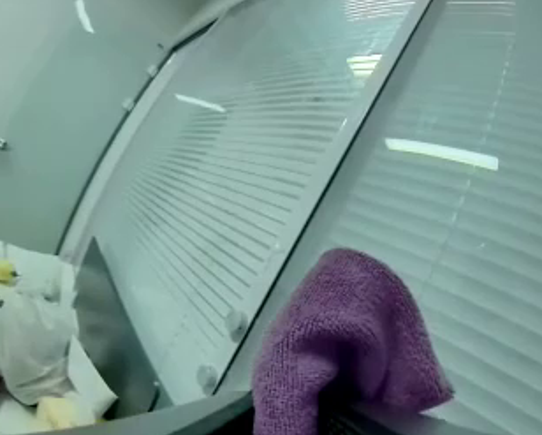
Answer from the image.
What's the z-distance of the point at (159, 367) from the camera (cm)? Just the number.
41.9
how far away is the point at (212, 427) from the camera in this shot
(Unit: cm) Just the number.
6.4
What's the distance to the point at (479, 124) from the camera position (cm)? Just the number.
27.7
